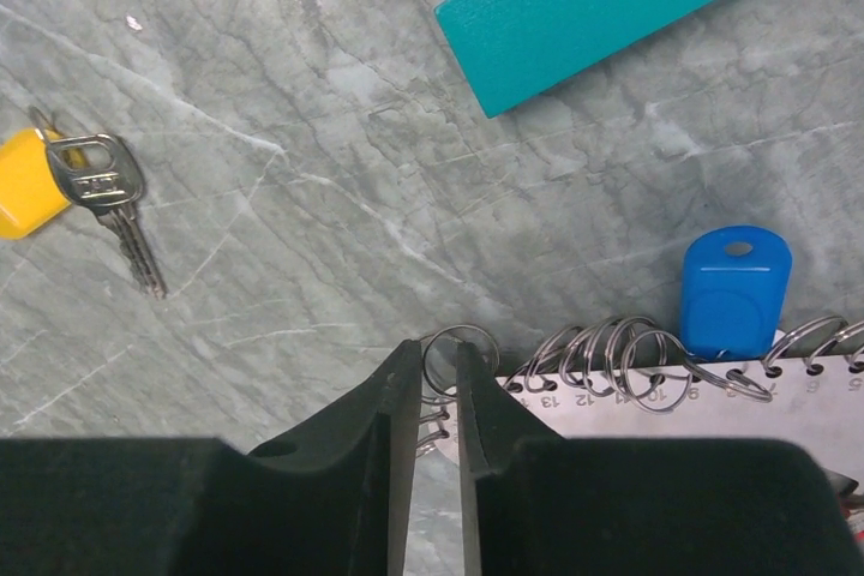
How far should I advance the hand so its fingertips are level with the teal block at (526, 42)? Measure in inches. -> 0.9 inches
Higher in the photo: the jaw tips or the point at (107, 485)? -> the jaw tips
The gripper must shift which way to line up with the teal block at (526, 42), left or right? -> right
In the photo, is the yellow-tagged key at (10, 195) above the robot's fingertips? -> yes
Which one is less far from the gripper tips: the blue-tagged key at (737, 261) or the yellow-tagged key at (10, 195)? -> the blue-tagged key
